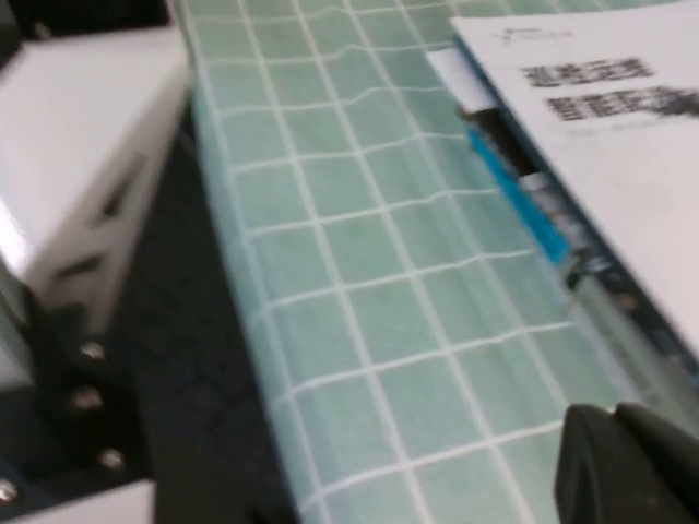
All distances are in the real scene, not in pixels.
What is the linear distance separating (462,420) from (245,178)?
152 millimetres

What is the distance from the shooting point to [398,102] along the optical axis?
1.156 ft

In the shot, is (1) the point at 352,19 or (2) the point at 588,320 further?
(1) the point at 352,19

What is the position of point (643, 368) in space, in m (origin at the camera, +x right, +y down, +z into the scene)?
(0.109, 0.036, 0.239)

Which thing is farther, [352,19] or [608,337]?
[352,19]

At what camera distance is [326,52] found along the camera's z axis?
1.229 ft

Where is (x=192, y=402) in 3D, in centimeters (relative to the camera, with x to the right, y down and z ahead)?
(-19.6, 17.6, 87.4)

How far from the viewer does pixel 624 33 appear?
0.319 m

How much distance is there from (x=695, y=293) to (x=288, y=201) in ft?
0.563

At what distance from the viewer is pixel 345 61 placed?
0.371 meters

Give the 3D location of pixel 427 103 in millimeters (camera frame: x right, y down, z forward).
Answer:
(46, -89, 352)

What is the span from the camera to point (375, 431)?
0.247 meters

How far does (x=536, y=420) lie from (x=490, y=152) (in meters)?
0.119

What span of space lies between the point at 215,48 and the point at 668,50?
0.232 metres

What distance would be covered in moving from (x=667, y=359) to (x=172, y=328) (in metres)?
0.792

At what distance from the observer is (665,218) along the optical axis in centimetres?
24.9

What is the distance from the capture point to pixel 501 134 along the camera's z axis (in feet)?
0.935

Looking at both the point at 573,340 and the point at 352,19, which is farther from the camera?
the point at 352,19

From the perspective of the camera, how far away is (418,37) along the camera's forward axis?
1.276 ft

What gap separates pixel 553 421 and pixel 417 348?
0.057 meters

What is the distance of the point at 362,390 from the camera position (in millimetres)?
256
